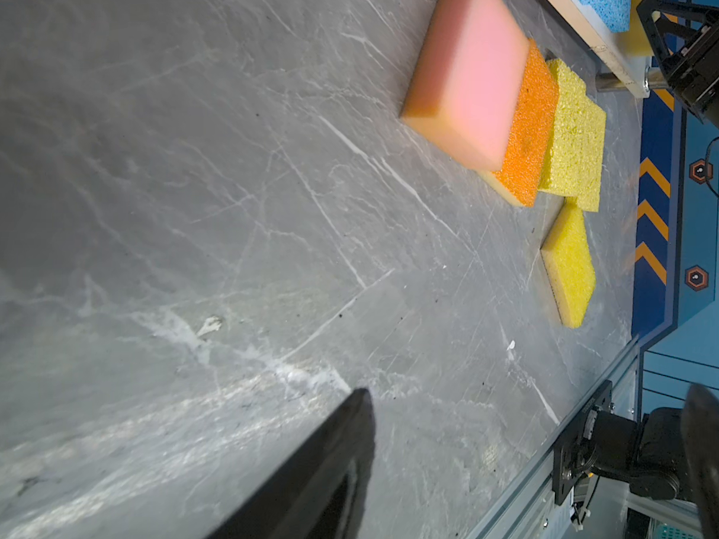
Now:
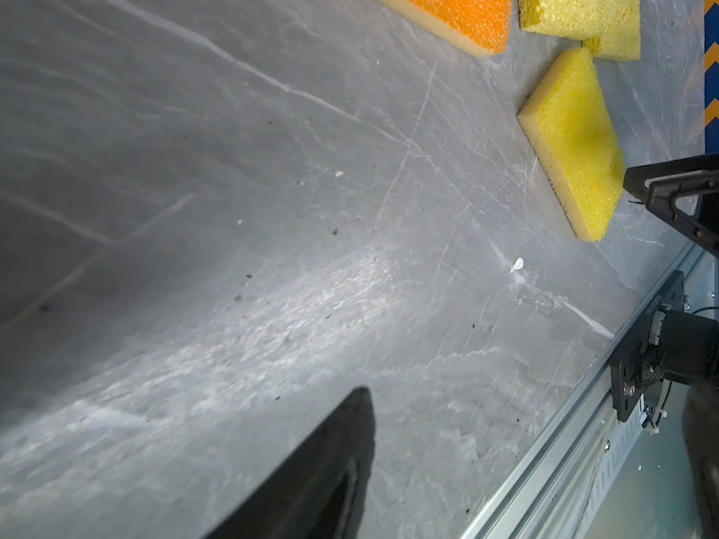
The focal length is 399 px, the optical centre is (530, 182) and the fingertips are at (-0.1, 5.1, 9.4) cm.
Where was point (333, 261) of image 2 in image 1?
[432, 318]
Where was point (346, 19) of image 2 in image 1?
[463, 183]
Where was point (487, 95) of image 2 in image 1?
[513, 228]
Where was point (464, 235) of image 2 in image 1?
[488, 317]
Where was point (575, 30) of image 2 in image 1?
[565, 192]
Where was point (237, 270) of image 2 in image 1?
[398, 314]
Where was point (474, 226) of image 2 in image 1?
[494, 312]
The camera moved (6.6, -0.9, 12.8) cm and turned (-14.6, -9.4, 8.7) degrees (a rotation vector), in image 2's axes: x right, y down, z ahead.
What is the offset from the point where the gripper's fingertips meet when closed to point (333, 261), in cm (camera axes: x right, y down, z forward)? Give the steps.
Same point in image 1: (432, 318)
Lens distortion: small
With the camera's turn undone = (432, 318) rotated by (14.6, 9.4, -8.7) degrees = (515, 217)
Parallax in x = 515 - 333 = 182 px
Pixels from centre = 515 - 530 = -15 px
Depth = (focal length * move right - pixels from centre * move ahead) / parallax = (399 * 6.6 - (-15) * 12.8) / 182 = (2633.4 - (-192)) / 182 = 2825.4 / 182 = 15.5 cm
Right of the camera ≈ -7.6 cm
Down from the camera ≈ 2.9 cm
From the fingertips = (right, down, depth) - fingertips = (-7.6, 2.9, 15.5) - (-0.1, 5.1, 9.4) = (-7.5, -2.2, 6.1) cm
Would the fingertips close on that exact spot? no
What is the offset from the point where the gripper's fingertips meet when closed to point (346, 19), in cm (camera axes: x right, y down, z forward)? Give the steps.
Same point in image 1: (463, 183)
Lens distortion: small
With the camera's turn undone = (463, 183) rotated by (14.6, 9.4, -8.7) degrees = (521, 85)
Parallax in x = 521 - 346 = 175 px
Pixels from centre = 521 - 530 = -9 px
Depth = (focal length * move right - pixels from centre * move ahead) / parallax = (399 * 6.6 - (-9) * 12.8) / 175 = (2633.4 - (-115.2)) / 175 = 2748.6 / 175 = 15.7 cm
Right of the camera ≈ -7.2 cm
Down from the camera ≈ -6.0 cm
From the fingertips = (right, down, depth) - fingertips = (-7.2, -6.0, 15.7) - (-0.1, 5.1, 9.4) = (-7.1, -11.1, 6.3) cm
Would the fingertips close on that exact spot? no
